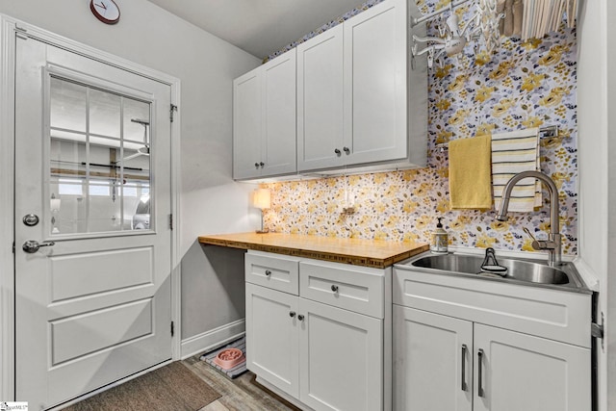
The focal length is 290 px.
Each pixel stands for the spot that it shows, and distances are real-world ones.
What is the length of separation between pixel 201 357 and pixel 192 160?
154 centimetres

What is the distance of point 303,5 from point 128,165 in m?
1.70

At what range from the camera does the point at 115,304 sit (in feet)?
6.40

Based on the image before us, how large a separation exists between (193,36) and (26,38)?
1079 millimetres

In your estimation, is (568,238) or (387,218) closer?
(568,238)

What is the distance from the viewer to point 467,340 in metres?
1.23

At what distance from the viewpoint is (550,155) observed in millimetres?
1527

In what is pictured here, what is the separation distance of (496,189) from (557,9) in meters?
0.85

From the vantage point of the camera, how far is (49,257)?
67.0 inches

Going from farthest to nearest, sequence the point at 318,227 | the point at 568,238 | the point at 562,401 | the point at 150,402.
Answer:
1. the point at 318,227
2. the point at 150,402
3. the point at 568,238
4. the point at 562,401

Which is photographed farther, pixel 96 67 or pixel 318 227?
pixel 318 227

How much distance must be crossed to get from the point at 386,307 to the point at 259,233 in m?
1.55

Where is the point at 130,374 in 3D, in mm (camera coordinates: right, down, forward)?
(-1214, 1158, 2014)

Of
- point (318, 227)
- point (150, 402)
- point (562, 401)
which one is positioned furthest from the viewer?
point (318, 227)

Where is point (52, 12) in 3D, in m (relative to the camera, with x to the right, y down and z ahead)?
(-1.48, -1.12, 1.71)

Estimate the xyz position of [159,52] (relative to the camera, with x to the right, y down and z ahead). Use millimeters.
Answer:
(-1097, -1129, 2174)

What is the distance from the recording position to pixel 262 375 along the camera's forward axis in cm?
185

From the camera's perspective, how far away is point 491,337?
1.18m

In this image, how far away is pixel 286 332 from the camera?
1728mm

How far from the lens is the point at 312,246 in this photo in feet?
5.81

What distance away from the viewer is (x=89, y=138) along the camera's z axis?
1840 millimetres

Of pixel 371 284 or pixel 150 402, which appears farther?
pixel 150 402

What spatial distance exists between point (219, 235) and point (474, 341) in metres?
1.95
